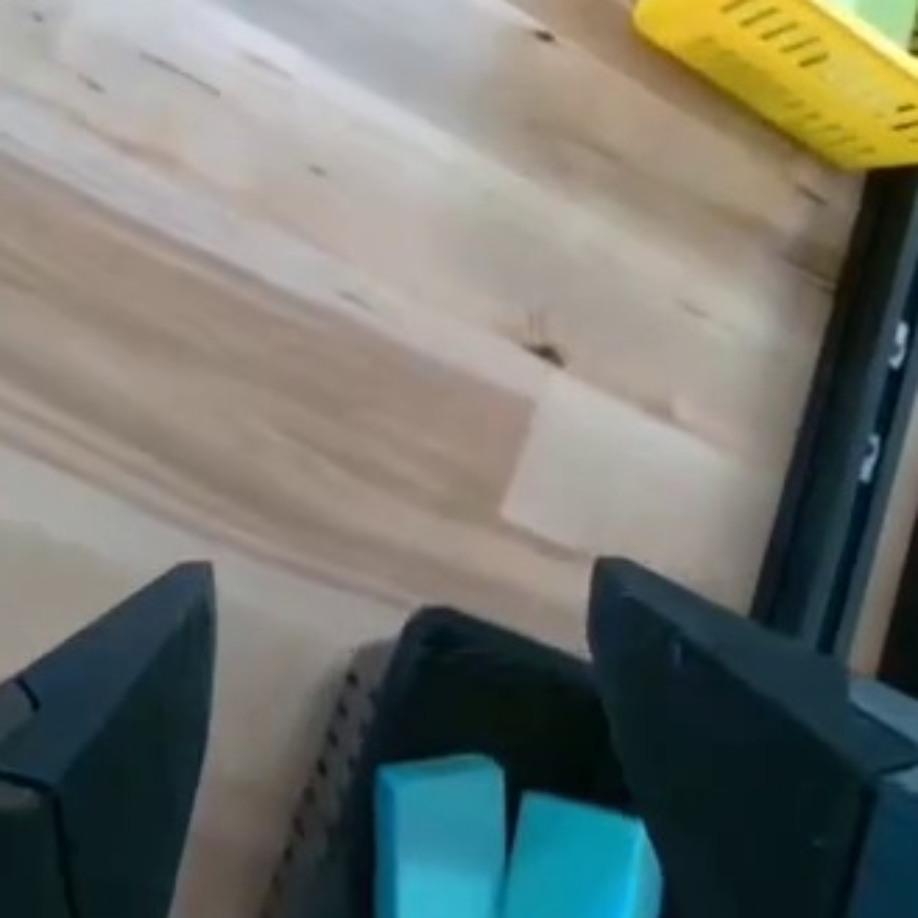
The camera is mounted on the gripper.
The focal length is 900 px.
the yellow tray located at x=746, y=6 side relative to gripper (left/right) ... Right
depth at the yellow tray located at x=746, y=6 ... 0.23 m
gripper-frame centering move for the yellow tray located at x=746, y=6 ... Right: 0.10 m, up: 0.08 m
